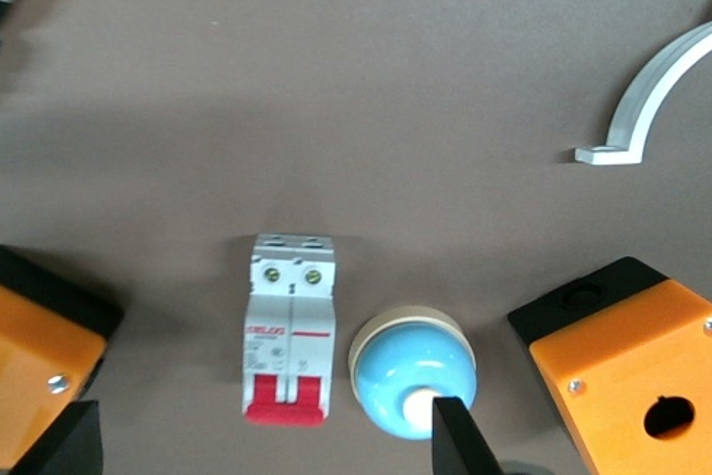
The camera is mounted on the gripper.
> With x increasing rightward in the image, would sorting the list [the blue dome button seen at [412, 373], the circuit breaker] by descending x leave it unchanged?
Yes
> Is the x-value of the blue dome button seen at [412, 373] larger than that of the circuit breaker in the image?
Yes
